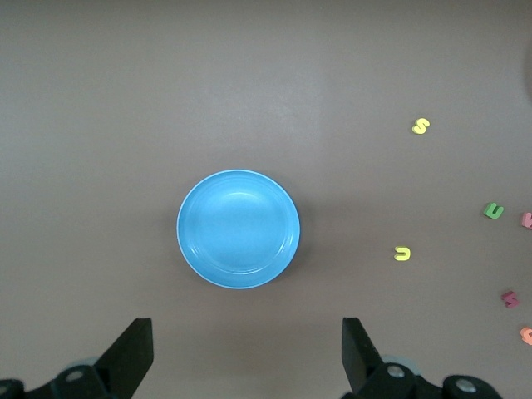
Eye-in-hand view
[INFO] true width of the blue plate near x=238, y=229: 8 inches.
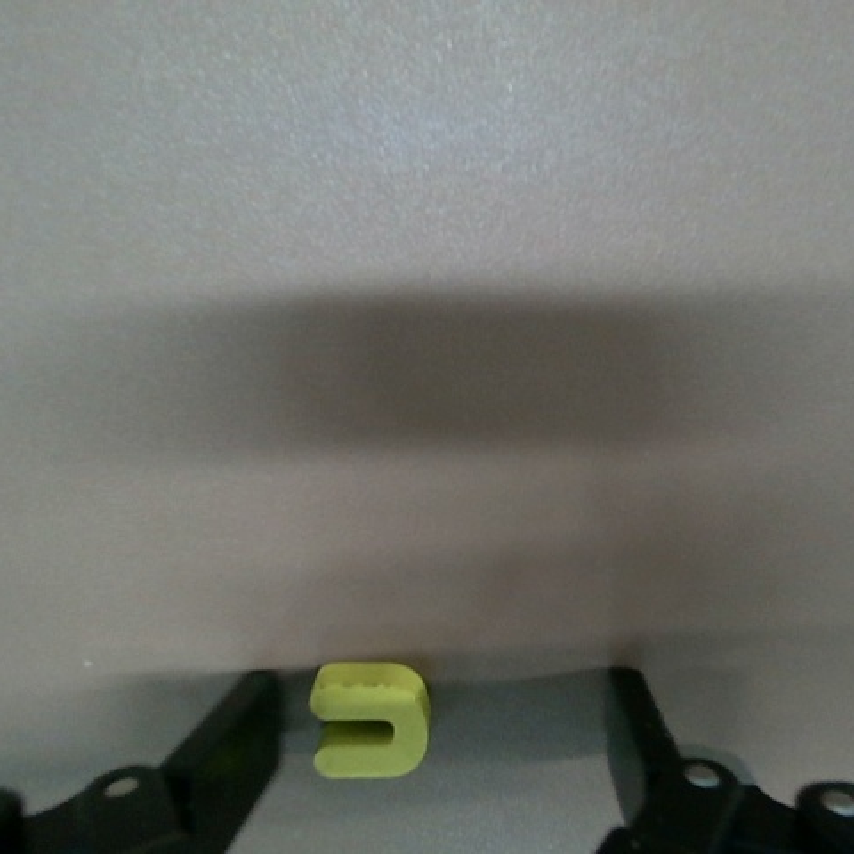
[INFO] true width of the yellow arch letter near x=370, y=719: 1 inch.
